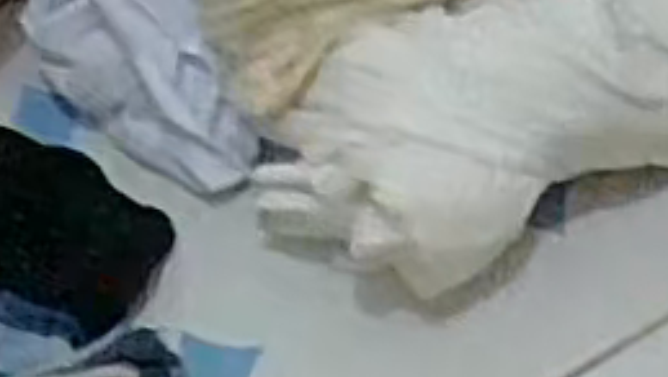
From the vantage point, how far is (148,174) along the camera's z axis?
63.5cm

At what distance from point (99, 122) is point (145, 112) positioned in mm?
28

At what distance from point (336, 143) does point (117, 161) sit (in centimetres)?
12.7

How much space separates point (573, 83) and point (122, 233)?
18.8 centimetres

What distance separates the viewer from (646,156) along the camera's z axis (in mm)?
589

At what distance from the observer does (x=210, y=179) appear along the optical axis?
62.2 cm

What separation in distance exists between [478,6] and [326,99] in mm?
66

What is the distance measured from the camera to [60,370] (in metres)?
0.544

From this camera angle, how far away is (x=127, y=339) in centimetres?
55.8

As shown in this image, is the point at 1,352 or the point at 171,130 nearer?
the point at 1,352

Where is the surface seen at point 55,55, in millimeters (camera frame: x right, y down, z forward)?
(-116, -55, 629)

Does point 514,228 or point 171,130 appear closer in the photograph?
point 514,228

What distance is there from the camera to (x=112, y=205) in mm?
603

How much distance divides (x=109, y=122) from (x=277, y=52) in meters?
0.097

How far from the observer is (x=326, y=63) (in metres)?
0.568

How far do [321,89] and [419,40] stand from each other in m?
0.041

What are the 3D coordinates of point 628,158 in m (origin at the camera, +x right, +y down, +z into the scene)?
(0.114, -0.012, 0.586)

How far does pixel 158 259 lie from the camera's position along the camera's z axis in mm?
604

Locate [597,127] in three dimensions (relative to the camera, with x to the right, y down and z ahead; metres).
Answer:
(0.097, -0.022, 0.559)

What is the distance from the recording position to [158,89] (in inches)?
24.31
